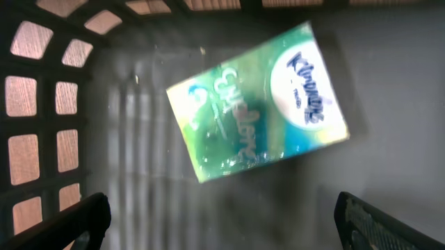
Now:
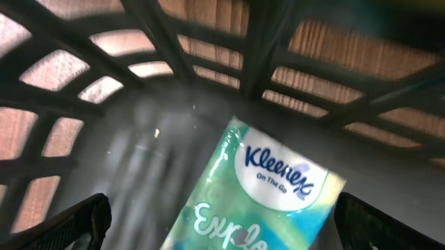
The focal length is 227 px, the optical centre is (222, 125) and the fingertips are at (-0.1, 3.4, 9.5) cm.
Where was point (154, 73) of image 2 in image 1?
[109, 27]
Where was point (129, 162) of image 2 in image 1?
[126, 110]
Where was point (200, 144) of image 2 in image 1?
[171, 75]
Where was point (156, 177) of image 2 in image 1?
[148, 115]
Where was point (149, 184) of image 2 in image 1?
[145, 123]
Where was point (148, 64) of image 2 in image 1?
[96, 18]
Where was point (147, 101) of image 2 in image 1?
[119, 55]
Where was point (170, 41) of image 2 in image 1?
out of view
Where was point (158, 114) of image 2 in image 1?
[133, 64]
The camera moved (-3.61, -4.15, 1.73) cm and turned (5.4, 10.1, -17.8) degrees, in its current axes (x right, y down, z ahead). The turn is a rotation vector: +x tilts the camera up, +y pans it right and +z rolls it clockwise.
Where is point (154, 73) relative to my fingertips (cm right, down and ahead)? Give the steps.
In image 1: (109, 27)
Lens distortion: small
Without the rotation = (109, 27) rotated by (-5.4, -10.1, 17.8) degrees = (97, 6)
Shift in y = 6 - 73 = -67 px
Pixels from centre = 6 - 125 = -119 px
Depth = (focal length · move down - pixels from centre · move ahead) / shift = (227 · (-4.15) - (-119) · 1.73) / (-67) = (-942.05 - (-205.87)) / (-67) = -736.18 / (-67) = 11.0 cm
Right of the camera = (x - centre x) · depth / focal length = (154 - 222) · 11.0 / 227 = -3.3 cm
Down from the camera = (y - centre y) · depth / focal length = (73 - 125) · 11.0 / 227 = -2.5 cm
Offset = (right, down, depth) - fingertips = (-3.3, -2.5, 11.0) - (-0.1, 3.4, 9.5) = (-3.2, -5.9, 1.5) cm
Between the fingers? no
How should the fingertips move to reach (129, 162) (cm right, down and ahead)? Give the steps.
In image 1: (126, 110)
Lens distortion: small
Without the rotation = (126, 110) rotated by (-5.4, -10.1, 17.8) degrees = (83, 93)
Shift in y = 93 - 162 = -69 px
Pixels from centre = 93 - 125 = -32 px
Depth = (focal length · move down - pixels from centre · move ahead) / shift = (227 · (-4.15) - (-32) · 1.73) / (-69) = (-942.05 - (-55.36)) / (-69) = -886.69 / (-69) = 12.9 cm
Right of the camera = (x - centre x) · depth / focal length = (129 - 222) · 12.9 / 227 = -5.3 cm
Down from the camera = (y - centre y) · depth / focal length = (162 - 125) · 12.9 / 227 = 2.1 cm
Offset = (right, down, depth) - fingertips = (-5.3, 2.1, 12.9) - (-0.1, 3.4, 9.5) = (-5.2, -1.3, 3.4) cm
Between the fingers? no
